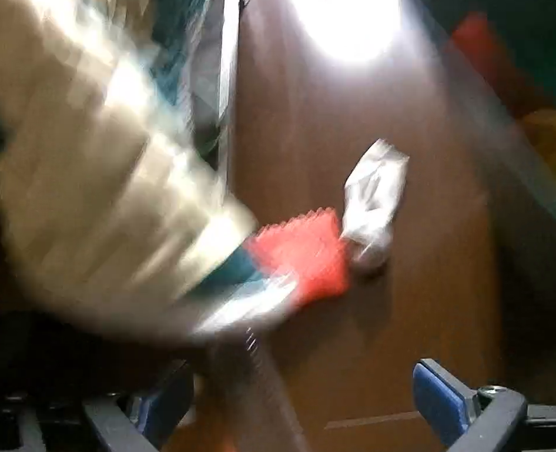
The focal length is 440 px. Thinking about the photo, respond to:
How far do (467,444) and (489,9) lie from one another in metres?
0.247

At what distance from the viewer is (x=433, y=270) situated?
0.393 meters

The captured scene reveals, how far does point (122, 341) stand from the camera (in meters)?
0.407

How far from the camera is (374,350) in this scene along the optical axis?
14.57 inches

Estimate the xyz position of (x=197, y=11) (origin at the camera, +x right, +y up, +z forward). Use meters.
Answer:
(-0.058, 0.153, 0.283)

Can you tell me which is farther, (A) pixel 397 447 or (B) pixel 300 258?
(B) pixel 300 258

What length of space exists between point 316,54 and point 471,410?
552 millimetres

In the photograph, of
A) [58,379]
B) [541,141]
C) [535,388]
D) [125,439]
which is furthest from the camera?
[58,379]

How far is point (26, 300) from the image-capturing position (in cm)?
32.7

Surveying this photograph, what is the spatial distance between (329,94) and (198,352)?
33.8 cm

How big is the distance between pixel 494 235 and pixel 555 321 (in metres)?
0.104

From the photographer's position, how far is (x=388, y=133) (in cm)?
47.8

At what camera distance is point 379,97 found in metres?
0.507

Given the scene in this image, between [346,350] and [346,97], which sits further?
[346,97]

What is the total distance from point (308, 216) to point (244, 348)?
5.77 inches

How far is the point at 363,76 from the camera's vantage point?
1.740ft

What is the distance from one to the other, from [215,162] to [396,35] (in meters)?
0.367

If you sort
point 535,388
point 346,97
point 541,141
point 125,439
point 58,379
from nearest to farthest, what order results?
1. point 125,439
2. point 541,141
3. point 535,388
4. point 58,379
5. point 346,97

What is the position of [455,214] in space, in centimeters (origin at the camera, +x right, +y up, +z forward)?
(17.7, 1.3, 41.5)

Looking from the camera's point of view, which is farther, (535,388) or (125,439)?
(535,388)

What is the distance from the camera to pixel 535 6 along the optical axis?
0.724 feet

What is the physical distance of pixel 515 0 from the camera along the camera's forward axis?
0.217 meters

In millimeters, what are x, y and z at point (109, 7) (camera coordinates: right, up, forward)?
(-71, 92, 157)
